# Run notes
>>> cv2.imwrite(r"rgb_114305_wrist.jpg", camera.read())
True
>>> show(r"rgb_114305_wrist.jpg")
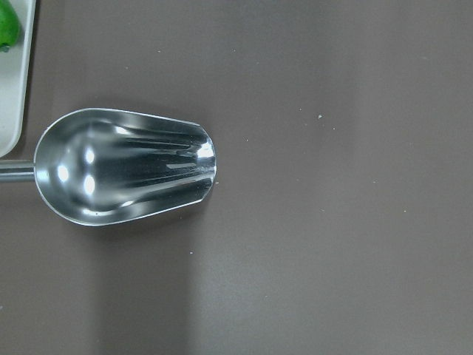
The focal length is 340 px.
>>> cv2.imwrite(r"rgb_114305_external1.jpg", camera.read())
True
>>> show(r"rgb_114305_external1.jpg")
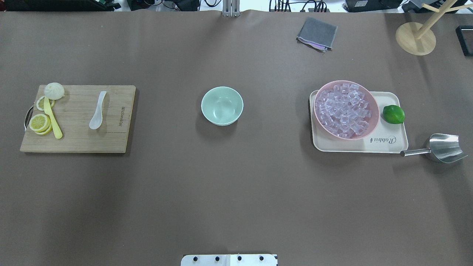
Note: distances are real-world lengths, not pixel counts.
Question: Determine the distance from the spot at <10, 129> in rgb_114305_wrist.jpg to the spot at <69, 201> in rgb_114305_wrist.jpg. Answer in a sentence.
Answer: The spot at <10, 129> in rgb_114305_wrist.jpg and the spot at <69, 201> in rgb_114305_wrist.jpg sit about 0.100 m from each other.

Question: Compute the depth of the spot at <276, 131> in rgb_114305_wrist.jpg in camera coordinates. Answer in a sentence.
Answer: The camera is separated from the spot at <276, 131> in rgb_114305_wrist.jpg by 0.323 m.

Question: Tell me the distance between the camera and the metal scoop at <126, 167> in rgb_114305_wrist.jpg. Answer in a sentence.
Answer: The metal scoop at <126, 167> in rgb_114305_wrist.jpg lies at roughly 0.307 m from the camera.

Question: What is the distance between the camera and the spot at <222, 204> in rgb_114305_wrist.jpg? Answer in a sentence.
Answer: The spot at <222, 204> in rgb_114305_wrist.jpg has a depth from the camera of 0.328 m.

